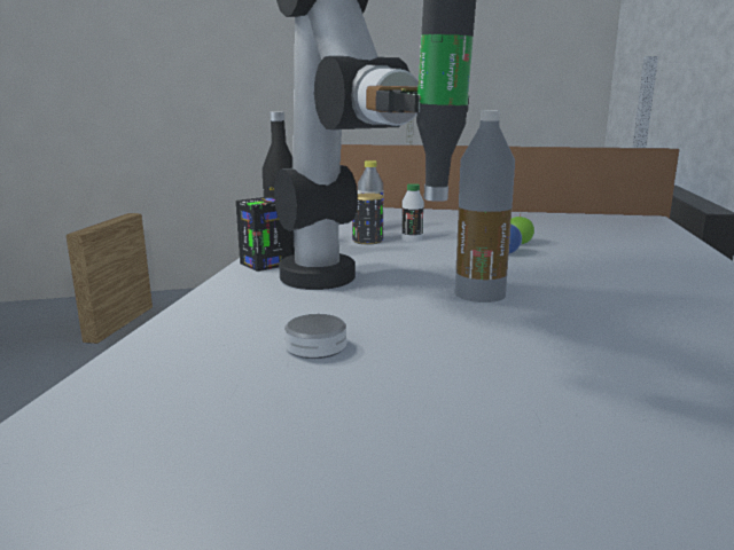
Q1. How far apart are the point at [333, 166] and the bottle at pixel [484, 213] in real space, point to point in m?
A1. 0.275 m

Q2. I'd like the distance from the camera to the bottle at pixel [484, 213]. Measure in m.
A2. 0.951 m

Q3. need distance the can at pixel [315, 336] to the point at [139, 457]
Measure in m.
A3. 0.271 m

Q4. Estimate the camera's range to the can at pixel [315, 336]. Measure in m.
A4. 0.775 m

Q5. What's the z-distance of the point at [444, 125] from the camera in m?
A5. 0.690 m

